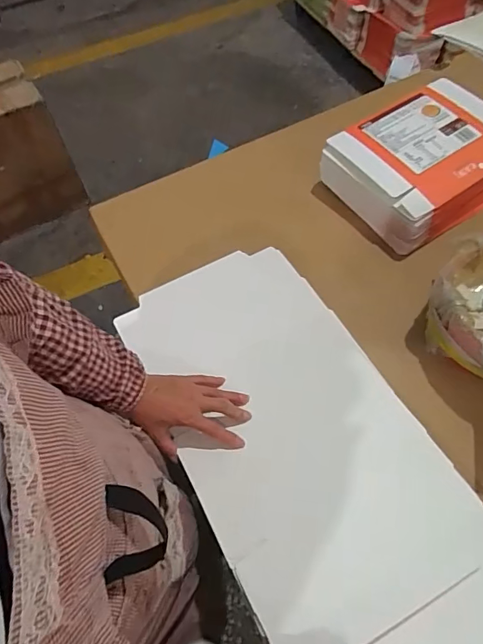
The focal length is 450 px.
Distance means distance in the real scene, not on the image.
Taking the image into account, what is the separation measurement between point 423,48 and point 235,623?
2315mm

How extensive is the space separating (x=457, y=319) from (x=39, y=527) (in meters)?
0.54

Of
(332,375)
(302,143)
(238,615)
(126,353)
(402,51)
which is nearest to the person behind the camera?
(126,353)

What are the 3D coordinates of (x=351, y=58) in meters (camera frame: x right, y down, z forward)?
(0.597, -1.431, 2.399)

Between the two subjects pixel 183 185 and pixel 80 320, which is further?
pixel 183 185

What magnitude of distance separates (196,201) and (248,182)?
0.11 meters

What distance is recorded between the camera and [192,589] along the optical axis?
58.6cm

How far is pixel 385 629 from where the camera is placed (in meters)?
0.45

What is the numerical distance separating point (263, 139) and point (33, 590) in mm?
871

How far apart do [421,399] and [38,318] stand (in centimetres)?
52.7

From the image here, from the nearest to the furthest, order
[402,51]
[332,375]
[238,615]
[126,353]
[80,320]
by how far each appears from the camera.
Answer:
1. [80,320]
2. [126,353]
3. [332,375]
4. [238,615]
5. [402,51]

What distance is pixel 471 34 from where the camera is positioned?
120.9 centimetres

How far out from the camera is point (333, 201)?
2.726ft

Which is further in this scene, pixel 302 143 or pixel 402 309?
pixel 302 143

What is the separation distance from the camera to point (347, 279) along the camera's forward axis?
0.77 m

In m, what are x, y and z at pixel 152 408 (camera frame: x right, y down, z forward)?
(-0.109, 0.106, 0.549)

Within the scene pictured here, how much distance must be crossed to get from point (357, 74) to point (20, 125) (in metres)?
1.74

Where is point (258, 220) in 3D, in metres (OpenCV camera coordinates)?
(0.033, -0.195, 0.853)

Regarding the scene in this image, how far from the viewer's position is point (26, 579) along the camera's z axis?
204mm

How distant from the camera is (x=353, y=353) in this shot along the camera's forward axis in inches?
25.90

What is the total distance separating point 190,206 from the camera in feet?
2.85

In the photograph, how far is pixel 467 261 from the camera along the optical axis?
0.66 m
